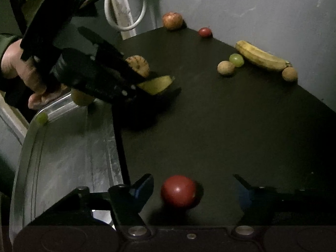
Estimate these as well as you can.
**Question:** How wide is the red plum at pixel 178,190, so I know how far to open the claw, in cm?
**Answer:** 3.3

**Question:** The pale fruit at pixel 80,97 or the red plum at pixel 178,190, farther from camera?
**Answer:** pale fruit

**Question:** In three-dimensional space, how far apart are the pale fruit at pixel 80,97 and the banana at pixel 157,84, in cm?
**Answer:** 13.6

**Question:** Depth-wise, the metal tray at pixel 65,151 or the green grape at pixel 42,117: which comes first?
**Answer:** metal tray

